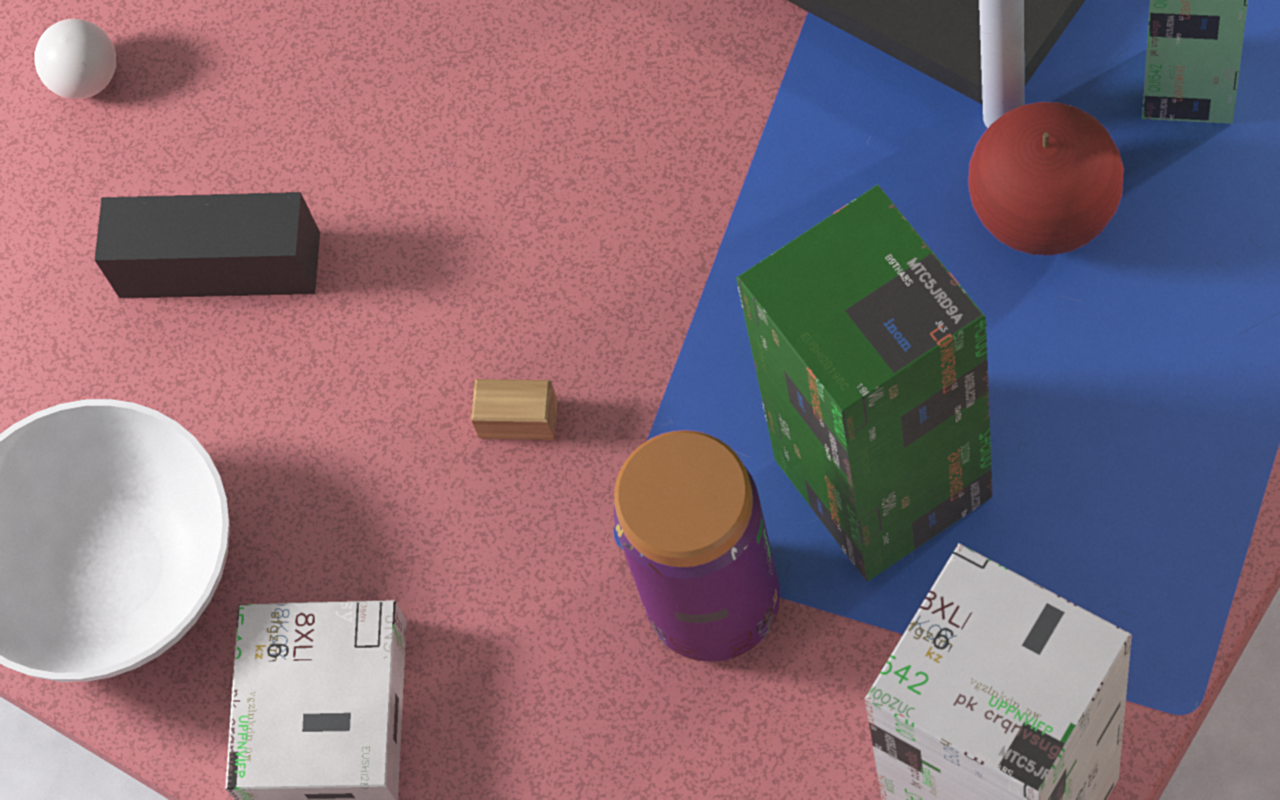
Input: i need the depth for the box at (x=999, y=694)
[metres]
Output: 1.14 m
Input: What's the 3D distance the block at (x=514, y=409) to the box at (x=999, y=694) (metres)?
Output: 0.34 m
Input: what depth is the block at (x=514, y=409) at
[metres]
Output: 1.40 m
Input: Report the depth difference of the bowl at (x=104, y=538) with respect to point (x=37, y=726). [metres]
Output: -0.73 m
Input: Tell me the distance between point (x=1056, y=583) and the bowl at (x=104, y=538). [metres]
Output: 0.44 m
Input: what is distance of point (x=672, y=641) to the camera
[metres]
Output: 1.35 m
